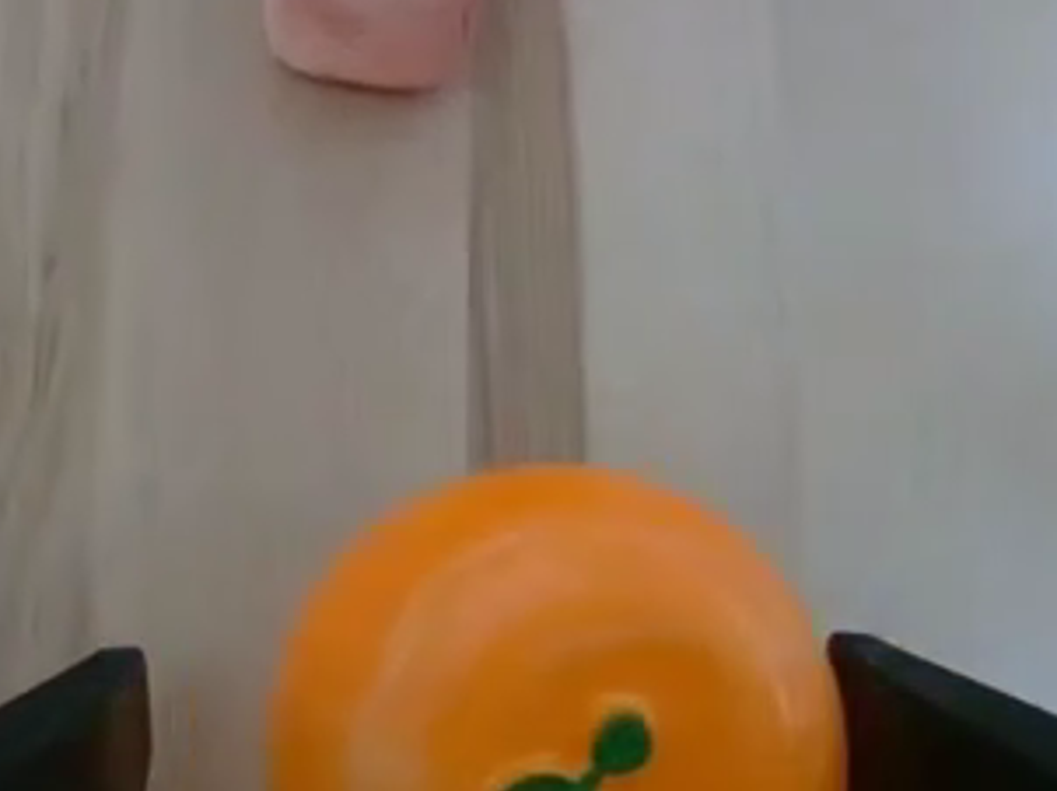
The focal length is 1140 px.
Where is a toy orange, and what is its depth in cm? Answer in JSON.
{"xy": [561, 747], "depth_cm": 8.9}
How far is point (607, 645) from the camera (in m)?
0.090
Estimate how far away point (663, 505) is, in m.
0.097
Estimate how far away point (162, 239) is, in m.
0.135
